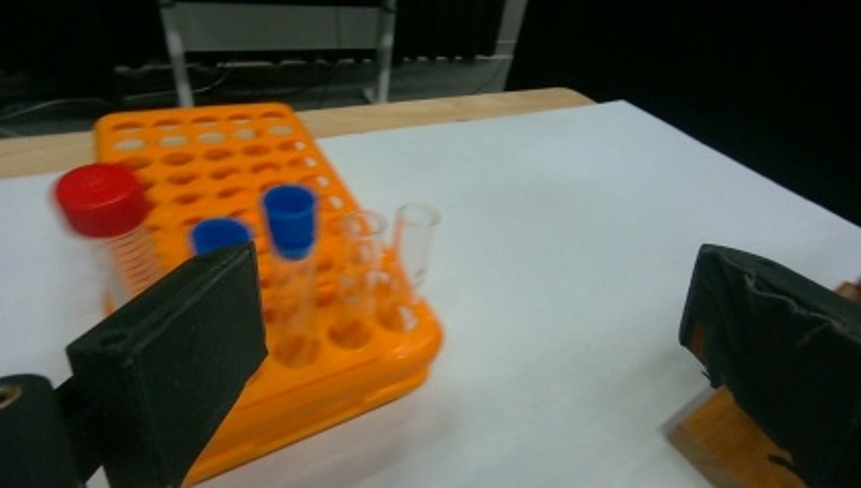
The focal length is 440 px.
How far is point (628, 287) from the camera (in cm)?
31.4
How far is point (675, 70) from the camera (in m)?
1.011
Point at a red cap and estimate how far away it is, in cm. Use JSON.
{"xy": [96, 190], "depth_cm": 11.6}
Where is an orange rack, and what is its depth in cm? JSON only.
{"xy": [208, 155], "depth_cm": 27.3}
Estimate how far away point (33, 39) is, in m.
1.341
